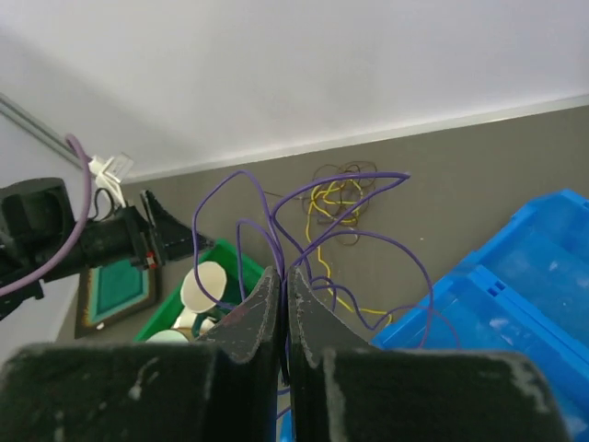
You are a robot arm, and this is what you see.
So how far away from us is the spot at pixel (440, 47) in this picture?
I'd say 58.1 cm.
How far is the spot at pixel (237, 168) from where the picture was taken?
Maybe 85.2 cm.
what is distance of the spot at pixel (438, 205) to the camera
About 60.8 cm from the camera.
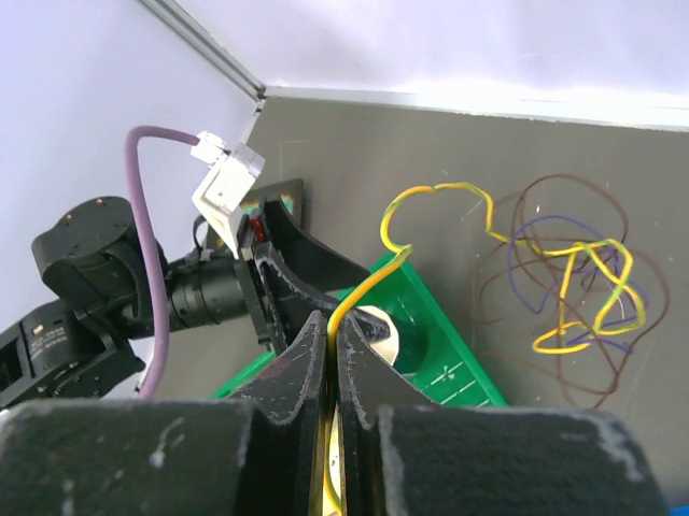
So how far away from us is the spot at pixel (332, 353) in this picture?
I'd say 10.8 cm.
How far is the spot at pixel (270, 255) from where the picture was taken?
Maybe 27.4 cm.
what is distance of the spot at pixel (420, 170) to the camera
About 61.1 cm from the camera.
